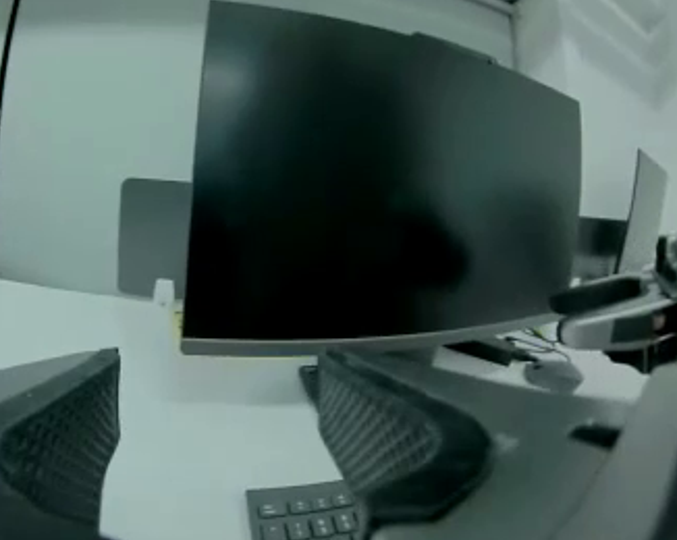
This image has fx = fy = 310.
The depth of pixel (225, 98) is 22.1 centimetres.
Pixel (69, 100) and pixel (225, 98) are 76.8 centimetres apart.
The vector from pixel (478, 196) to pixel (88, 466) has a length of 39.3 centimetres.
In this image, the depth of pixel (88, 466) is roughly 6.5 centimetres.
